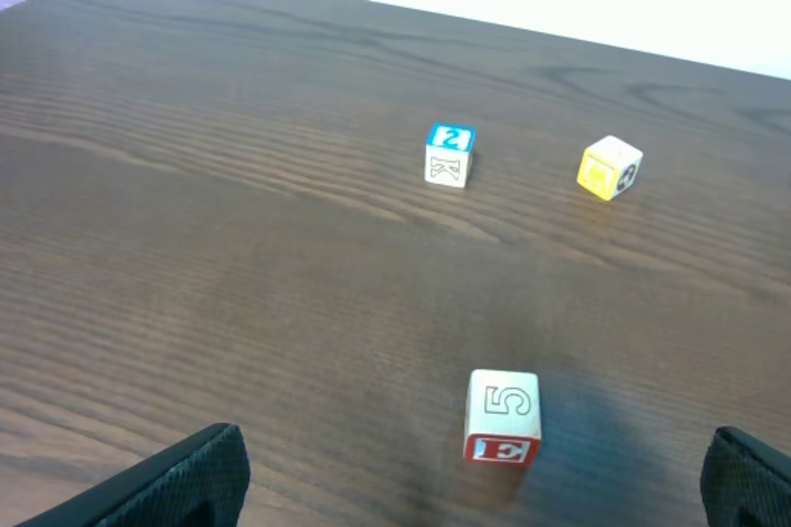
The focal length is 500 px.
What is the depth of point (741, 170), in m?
0.400
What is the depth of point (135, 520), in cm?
6.6
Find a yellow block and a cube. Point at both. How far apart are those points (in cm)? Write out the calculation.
Yellow block: at (598, 175), depth ≈ 35.0 cm
Cube: at (503, 428), depth ≈ 20.1 cm
Offset across the image ≈ 15.3 cm
Depth offset = 35.0 - 20.1 = 14.9 cm
Distance = sqrt(offset across the image^2 + depth offset^2) = sqrt(15.3^2 + 14.9^2) = 21.4 cm
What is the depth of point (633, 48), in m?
0.565
